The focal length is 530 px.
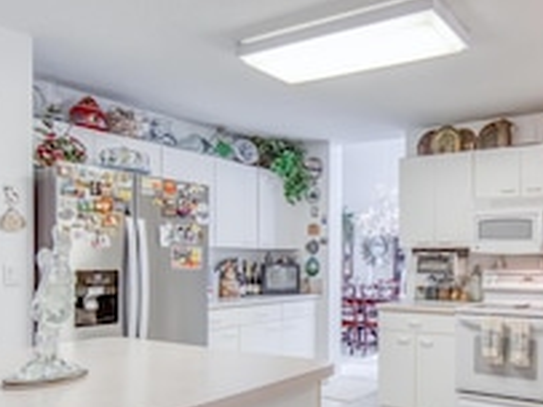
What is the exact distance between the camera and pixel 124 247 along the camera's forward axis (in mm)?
3434

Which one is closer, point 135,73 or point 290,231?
point 135,73

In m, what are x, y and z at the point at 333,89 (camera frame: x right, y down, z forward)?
(0.46, -0.72, 3.53)

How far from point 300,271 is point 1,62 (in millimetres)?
2832

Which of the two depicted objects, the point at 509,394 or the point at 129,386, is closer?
the point at 129,386

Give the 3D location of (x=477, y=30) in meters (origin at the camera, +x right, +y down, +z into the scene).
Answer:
(0.99, -0.82, 2.39)

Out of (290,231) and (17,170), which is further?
(290,231)

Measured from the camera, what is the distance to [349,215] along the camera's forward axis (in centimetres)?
824

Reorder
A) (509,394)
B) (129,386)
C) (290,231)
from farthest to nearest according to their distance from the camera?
1. (290,231)
2. (509,394)
3. (129,386)

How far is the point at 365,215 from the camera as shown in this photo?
807 centimetres

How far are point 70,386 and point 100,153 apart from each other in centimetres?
271

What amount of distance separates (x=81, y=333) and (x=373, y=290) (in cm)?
475

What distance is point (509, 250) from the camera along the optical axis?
10.8ft

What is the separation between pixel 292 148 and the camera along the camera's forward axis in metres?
5.20

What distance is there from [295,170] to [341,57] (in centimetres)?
241

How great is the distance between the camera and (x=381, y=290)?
723 cm

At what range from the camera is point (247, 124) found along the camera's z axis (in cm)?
471

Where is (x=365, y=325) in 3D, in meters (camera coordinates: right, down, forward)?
(1.22, 1.50, 6.41)

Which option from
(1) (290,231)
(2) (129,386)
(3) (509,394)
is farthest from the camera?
(1) (290,231)

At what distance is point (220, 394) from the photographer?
1.24 m

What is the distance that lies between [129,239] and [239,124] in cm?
164

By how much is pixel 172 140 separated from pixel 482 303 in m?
2.64

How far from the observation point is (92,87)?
13.3ft
